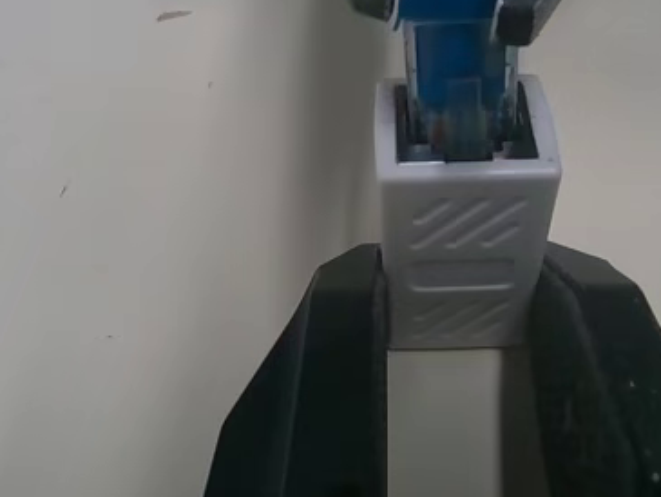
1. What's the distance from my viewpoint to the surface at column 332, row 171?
4.8 inches
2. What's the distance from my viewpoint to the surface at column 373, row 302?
3.0 inches
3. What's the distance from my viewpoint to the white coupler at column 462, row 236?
3.2 inches
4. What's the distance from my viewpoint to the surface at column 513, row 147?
3.1 inches
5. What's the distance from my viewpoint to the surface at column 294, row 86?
5.3 inches
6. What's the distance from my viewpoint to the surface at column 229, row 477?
2.5 inches
